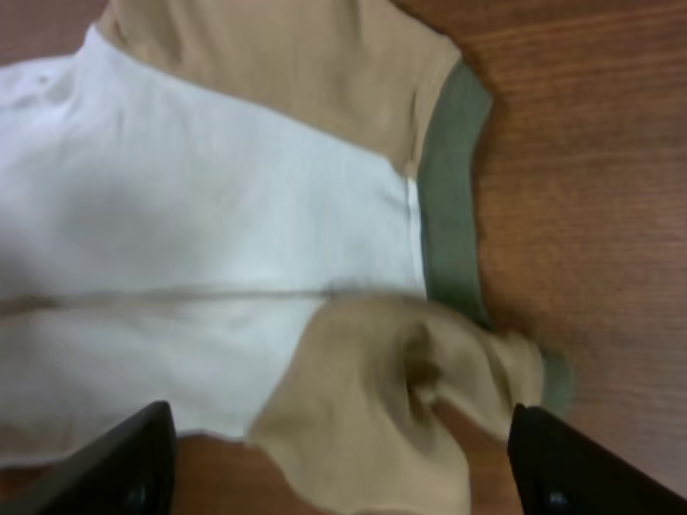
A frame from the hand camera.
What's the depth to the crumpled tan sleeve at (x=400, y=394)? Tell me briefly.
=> Around 15.0cm.
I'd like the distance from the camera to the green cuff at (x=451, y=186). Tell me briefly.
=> Approximately 15.0cm.
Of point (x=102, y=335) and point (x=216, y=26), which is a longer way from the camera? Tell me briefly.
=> That's point (x=102, y=335).
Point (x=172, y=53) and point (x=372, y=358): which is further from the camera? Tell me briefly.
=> Point (x=172, y=53) lies farther out.
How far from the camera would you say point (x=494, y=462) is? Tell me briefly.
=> 15.6cm or so.
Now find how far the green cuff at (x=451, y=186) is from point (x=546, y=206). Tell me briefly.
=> I get 3.0cm.
